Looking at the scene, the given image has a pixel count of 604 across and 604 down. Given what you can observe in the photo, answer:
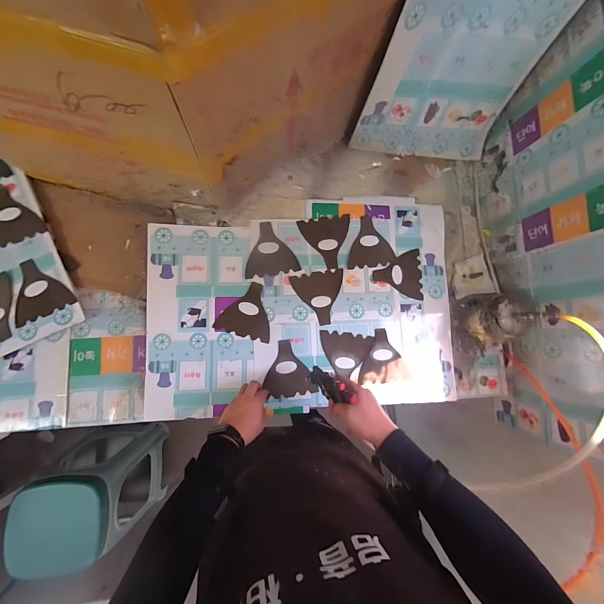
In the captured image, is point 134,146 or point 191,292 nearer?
point 134,146

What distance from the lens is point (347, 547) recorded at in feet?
0.965

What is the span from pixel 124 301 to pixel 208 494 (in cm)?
46.4

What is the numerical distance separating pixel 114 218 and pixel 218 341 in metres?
0.386

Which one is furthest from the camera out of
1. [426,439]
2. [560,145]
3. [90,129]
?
[426,439]

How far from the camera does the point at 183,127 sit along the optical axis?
15.12 inches

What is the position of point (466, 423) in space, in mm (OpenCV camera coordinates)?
(641, 475, 1052)

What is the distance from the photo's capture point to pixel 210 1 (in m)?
0.293

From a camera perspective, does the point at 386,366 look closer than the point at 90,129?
No

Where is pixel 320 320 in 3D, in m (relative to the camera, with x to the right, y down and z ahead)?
(0.045, 0.045, 0.675)

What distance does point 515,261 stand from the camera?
2.197ft

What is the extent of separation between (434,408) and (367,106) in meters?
1.163

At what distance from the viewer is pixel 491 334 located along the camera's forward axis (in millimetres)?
620

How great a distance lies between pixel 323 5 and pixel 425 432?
4.589 feet

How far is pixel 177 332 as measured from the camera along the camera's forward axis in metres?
0.638

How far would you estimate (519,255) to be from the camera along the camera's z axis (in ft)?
2.167

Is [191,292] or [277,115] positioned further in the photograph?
[191,292]

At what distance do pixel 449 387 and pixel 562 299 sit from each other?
0.304m

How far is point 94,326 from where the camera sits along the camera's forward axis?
63.5cm

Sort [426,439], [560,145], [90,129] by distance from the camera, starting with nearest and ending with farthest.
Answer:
1. [90,129]
2. [560,145]
3. [426,439]

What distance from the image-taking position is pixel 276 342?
65.8 centimetres

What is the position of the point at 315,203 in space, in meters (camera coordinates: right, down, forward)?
(0.035, -0.255, 0.699)

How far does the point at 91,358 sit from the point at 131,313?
136 millimetres
